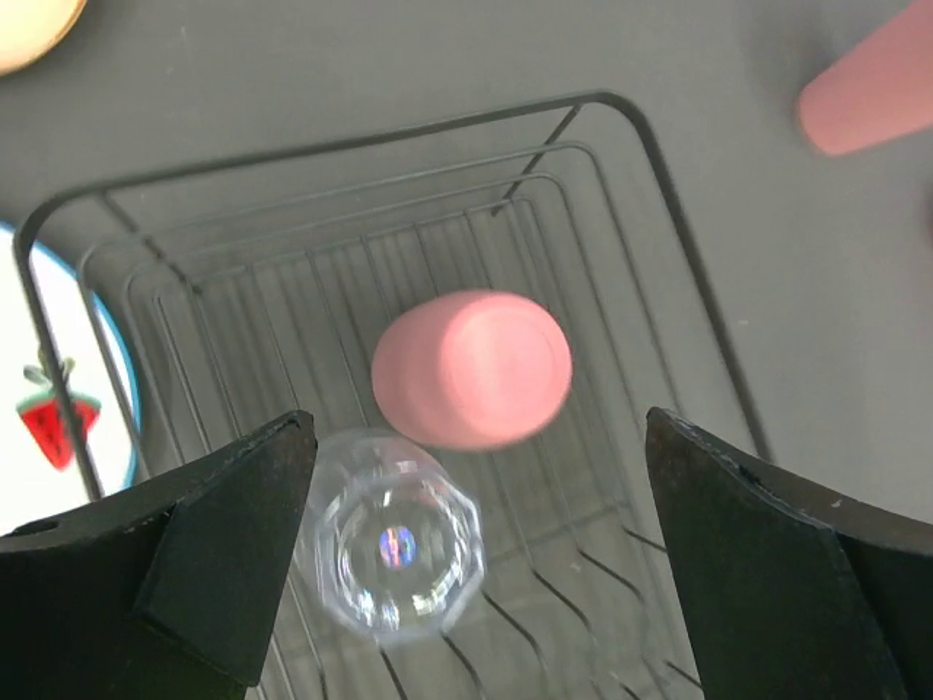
Q: If the wrist turned the camera toward the dish rack at (254, 273), would it be turning right or left?
A: Left
Q: Suppose the dish rack at (254, 273) and a cup placed at the exact middle of the image trade positions. Which way does the dish rack at (254, 273) travel, left or right?
A: Right
